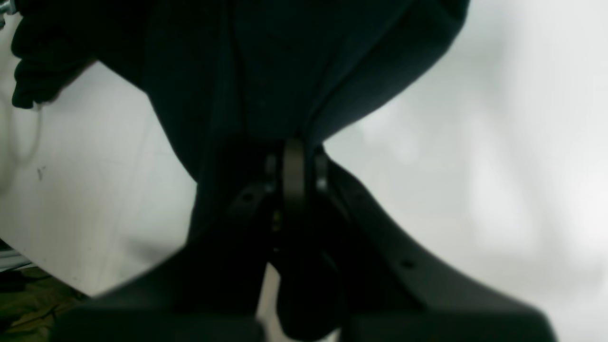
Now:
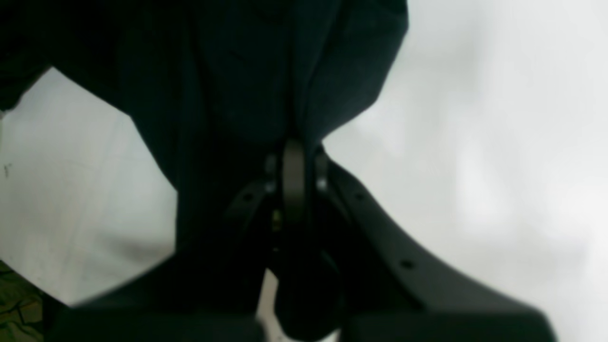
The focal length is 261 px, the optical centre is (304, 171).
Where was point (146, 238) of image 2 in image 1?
[180, 237]
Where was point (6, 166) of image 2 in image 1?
[40, 169]
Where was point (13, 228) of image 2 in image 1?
[51, 230]
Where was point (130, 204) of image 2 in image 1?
[164, 203]
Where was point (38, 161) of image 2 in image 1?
[74, 163]
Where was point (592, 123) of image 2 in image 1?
out of view
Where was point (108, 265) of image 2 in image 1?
[143, 266]
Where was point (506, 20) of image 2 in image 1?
out of view
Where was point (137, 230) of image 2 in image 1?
[171, 229]
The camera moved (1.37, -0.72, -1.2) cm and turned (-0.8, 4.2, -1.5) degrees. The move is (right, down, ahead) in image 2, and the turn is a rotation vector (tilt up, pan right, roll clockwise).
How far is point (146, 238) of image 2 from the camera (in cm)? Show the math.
Same point in image 1: (180, 237)
Lens distortion: small
Corrected for the turn = (180, 237) rotated by (0.8, -4.2, 1.5) degrees = (154, 232)
Parallax in x = 154 − 146 = 8 px, too small to triangulate
Estimated depth ≈ 19.7 cm
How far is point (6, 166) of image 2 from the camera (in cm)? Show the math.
Same point in image 1: (40, 169)
Lens distortion: too large to triangulate
Estimated depth ≈ 25.6 cm
